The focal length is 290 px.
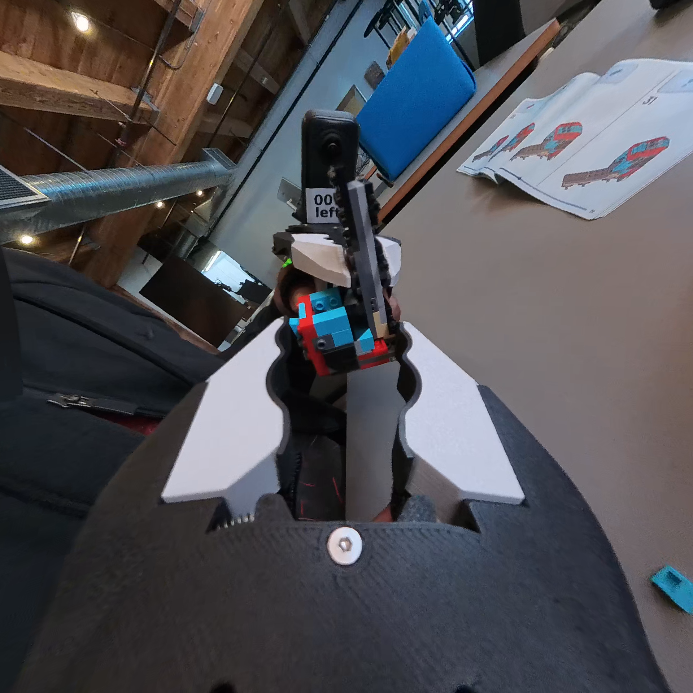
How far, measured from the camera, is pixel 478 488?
0.064m

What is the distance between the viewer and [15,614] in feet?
0.461

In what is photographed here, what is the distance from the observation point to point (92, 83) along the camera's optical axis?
305.8cm

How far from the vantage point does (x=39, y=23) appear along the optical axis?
241.4cm

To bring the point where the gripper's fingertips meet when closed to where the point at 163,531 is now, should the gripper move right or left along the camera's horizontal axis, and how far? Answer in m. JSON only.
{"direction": "left", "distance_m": 0.033}

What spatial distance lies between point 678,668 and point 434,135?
4.505 ft

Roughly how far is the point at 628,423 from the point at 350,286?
140mm

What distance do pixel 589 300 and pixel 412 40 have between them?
1.305 m

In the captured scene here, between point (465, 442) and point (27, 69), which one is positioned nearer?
point (465, 442)

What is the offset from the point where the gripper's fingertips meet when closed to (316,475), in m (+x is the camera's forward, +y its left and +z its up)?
(0.113, 0.026, -0.133)

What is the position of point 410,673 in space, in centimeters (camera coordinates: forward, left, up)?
(3.8, -0.8, -4.3)

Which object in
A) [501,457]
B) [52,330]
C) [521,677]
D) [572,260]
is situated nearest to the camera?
[521,677]

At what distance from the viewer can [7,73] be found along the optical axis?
7.267ft

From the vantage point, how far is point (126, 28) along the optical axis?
3044 mm

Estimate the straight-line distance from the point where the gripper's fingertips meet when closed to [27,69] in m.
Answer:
4.181

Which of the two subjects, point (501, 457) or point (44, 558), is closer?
point (501, 457)

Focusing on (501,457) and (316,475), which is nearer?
(501,457)

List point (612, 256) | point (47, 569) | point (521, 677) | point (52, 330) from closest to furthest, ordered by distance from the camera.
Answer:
1. point (521, 677)
2. point (47, 569)
3. point (612, 256)
4. point (52, 330)

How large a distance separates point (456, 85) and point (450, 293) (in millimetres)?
1136

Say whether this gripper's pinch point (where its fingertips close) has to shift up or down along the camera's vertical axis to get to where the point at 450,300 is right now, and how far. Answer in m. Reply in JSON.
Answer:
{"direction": "up", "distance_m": 0.032}

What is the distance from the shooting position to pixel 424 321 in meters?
0.310

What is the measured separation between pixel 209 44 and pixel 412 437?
5.334 m

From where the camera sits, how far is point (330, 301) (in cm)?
14.7

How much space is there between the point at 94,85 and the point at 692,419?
16.129ft

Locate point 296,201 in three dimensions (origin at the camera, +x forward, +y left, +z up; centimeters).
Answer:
(410.6, 70.1, 204.6)

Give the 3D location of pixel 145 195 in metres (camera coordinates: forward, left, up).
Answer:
(3.521, 2.437, 1.829)

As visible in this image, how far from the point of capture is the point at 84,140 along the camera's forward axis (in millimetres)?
3418
